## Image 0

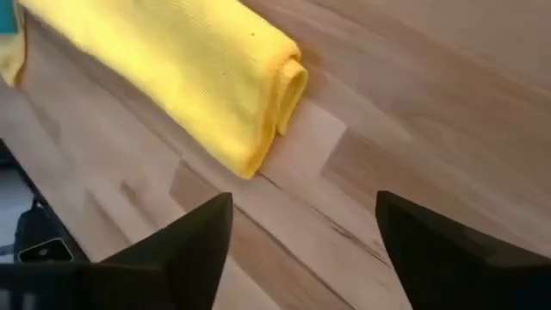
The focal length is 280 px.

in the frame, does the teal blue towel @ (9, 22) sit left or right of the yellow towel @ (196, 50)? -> left
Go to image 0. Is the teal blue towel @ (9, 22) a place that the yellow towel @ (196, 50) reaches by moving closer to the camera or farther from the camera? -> farther
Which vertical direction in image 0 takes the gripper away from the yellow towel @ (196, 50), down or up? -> down
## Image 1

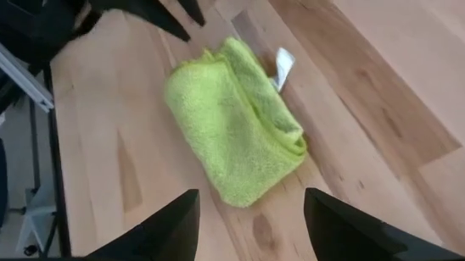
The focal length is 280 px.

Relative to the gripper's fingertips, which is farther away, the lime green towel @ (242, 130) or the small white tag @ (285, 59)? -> the small white tag
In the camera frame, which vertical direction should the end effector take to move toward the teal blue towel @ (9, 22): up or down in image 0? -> up
